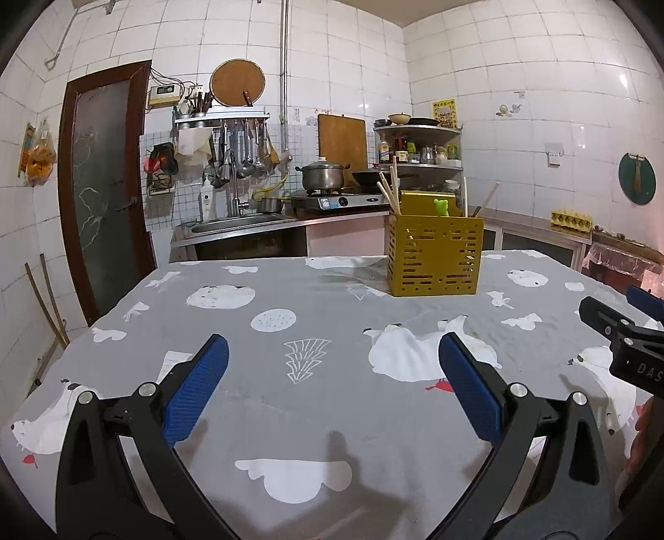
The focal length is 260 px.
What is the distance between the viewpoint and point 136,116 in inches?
39.16

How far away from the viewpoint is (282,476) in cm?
12.7

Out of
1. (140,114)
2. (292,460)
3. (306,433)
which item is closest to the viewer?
(292,460)

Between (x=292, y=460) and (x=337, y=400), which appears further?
(x=337, y=400)

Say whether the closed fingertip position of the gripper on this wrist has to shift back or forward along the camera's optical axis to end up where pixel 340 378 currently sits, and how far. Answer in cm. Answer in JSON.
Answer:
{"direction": "forward", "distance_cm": 10.0}

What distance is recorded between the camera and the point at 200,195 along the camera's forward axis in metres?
1.337

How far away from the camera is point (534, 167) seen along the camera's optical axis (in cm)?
132.3

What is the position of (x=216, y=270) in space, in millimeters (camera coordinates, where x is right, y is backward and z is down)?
(-250, -515, 13)

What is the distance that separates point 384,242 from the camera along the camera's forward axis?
5.161 ft

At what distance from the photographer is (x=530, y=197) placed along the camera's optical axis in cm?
141.6

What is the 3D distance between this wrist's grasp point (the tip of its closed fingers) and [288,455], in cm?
10.8

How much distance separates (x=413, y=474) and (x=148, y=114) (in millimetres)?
1797

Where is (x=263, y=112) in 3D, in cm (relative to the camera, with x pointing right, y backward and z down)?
(-43.1, -138.1, -96.0)

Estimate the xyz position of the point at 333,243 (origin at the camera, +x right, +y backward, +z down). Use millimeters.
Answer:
(8, -1335, -111)

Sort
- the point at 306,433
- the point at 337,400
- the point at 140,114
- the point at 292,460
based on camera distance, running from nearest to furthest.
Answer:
the point at 292,460, the point at 306,433, the point at 337,400, the point at 140,114

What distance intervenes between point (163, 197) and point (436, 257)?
4.939 feet

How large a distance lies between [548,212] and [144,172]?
2660 mm

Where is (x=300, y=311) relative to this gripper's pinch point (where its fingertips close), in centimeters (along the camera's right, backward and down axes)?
(-4.5, -22.9, 3.2)

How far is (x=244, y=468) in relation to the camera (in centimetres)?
13.0

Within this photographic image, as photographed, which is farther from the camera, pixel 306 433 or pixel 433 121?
pixel 433 121

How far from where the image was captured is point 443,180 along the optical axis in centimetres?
200.1

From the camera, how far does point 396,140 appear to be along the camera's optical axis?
1894 mm

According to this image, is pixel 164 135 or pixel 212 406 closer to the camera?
pixel 212 406

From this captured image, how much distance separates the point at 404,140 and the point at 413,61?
102.6cm

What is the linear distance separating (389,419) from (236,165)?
1.521 meters

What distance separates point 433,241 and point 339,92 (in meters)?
1.850

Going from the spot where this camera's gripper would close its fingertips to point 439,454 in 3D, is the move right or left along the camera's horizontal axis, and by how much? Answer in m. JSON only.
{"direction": "right", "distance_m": 0.078}
